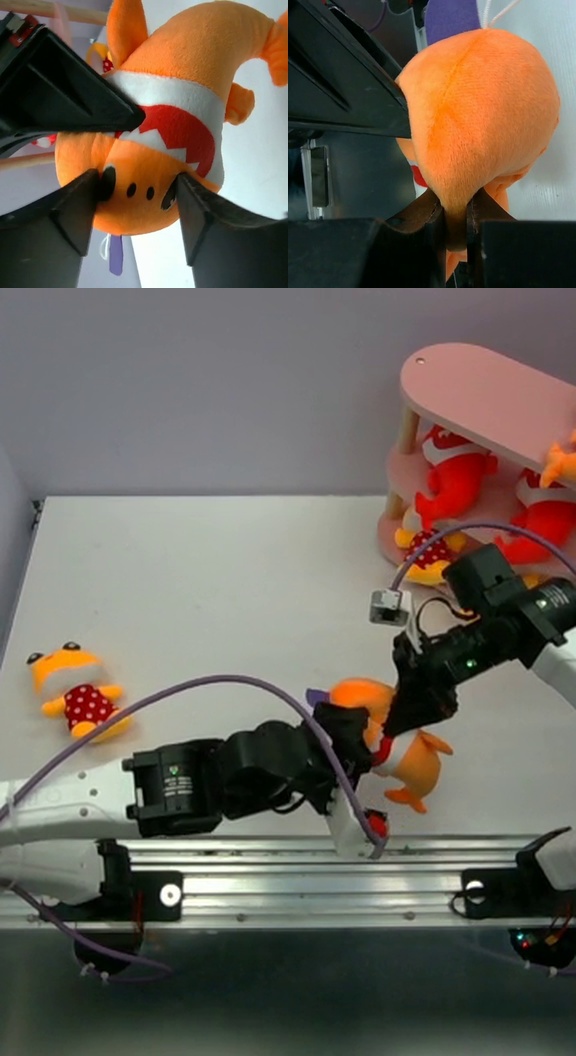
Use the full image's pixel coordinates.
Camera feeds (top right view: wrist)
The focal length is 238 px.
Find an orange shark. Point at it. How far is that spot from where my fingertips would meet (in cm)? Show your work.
Where the fingertips would meet: pixel (459, 176), depth ≈ 14.9 cm
Orange shark: pixel (478, 115), depth ≈ 9.2 cm
Forward = object depth − fingertip depth = 9.2 − 14.9 = -5.7 cm
Right of the fingertips ≈ 0.9 cm
Down from the fingertips ≈ -3.1 cm
Distance = √(forward² + right² + down²) = √((-5.7)² + 0.9² + (-3.1)²) = 6.6 cm
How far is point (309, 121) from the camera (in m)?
0.110
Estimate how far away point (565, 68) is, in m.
0.325
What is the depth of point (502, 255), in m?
0.032
